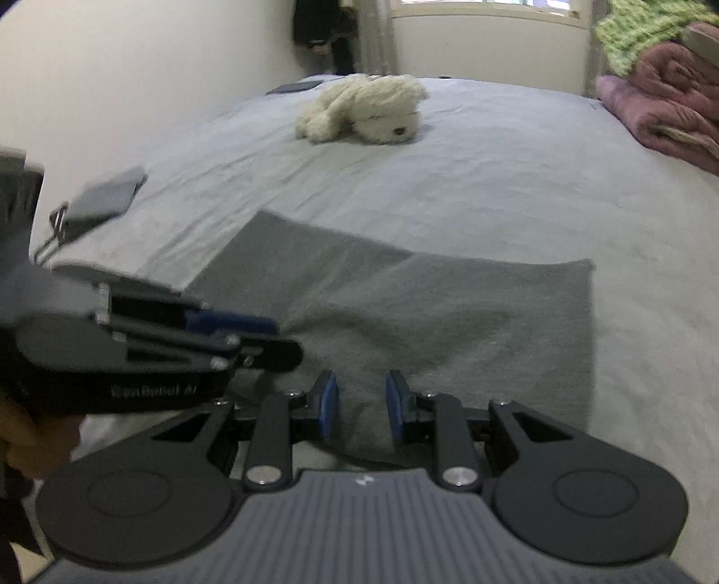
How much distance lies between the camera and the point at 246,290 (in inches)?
8.36

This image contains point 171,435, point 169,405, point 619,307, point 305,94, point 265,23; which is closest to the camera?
point 171,435

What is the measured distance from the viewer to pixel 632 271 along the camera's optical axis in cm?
22.6

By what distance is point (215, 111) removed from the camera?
5.048 ft

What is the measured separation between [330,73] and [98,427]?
267.7 cm

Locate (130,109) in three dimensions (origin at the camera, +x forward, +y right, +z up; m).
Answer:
(1.116, -1.102, 0.923)

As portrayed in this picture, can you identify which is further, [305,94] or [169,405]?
[305,94]

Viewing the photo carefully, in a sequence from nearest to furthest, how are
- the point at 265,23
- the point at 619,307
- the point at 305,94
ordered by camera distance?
the point at 619,307
the point at 305,94
the point at 265,23

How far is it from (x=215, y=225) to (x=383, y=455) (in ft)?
1.082

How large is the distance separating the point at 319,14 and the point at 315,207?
7.388ft

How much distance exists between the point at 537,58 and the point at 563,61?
191mm

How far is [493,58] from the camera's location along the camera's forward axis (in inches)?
70.48

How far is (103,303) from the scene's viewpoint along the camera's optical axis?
0.361 ft

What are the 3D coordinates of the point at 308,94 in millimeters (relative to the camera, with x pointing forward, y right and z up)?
(1141, -212, 831)

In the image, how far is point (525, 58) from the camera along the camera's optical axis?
1.656 meters

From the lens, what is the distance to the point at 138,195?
52.7 centimetres

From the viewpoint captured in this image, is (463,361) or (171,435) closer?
(171,435)

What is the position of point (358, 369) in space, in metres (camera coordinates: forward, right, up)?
(0.148, -0.002, -0.029)

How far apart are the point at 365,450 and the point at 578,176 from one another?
17.67 inches

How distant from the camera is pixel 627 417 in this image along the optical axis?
14.1 cm

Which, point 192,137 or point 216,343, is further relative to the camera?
point 192,137

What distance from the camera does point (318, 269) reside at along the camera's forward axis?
0.216 metres
